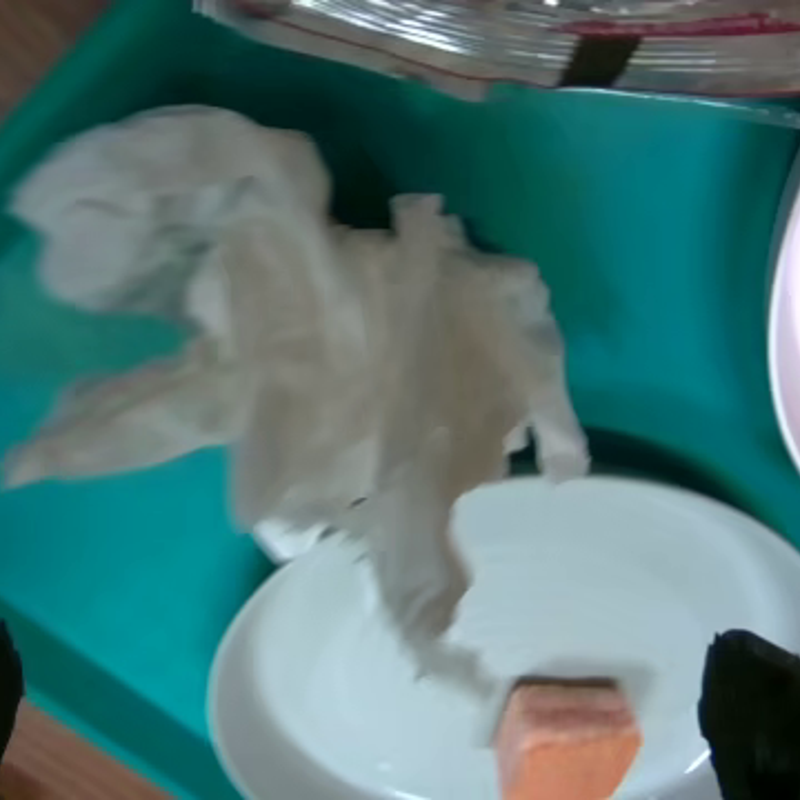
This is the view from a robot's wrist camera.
Operator: Give me the side offset to the plate at (623, 567), measured from the fingertips.
Robot: Right by 7.5 cm.
Operator: If the end effector travels 5 cm straight along where it's pointed, does it stop short of the plate at (623, 567)? True or false?
Robot: True.
